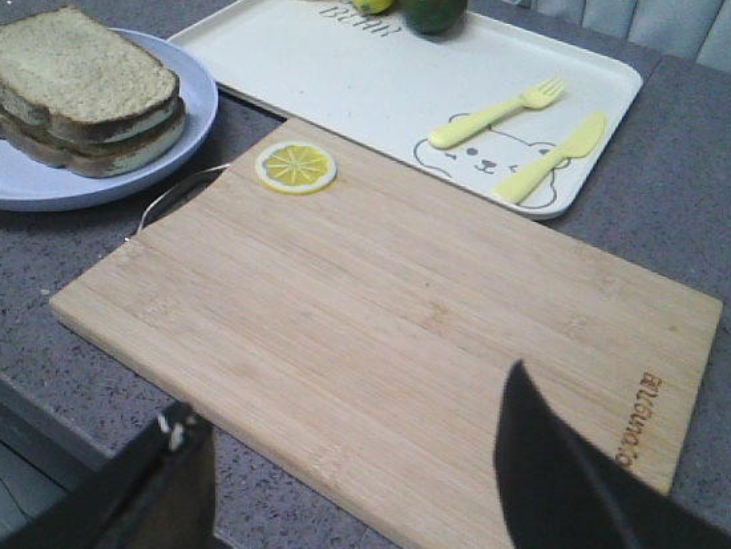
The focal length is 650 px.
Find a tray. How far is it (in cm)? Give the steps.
Pixel: (370, 88)
Edges: (238, 0), (604, 151)
Size in the image = sqrt((604 - 238)**2 + (151 - 0)**2) = 396 px
Actual size ~ 38.0 cm
Distance = focal length * actual size / size in the image = 650 * 38.0 / 396 = 62.4 cm
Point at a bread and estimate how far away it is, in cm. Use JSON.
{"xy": [61, 63], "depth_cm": 46.5}
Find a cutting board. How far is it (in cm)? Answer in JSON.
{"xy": [380, 309], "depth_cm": 38.4}
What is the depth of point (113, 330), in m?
0.363
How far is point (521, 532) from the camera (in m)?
0.102
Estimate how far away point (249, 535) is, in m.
0.305
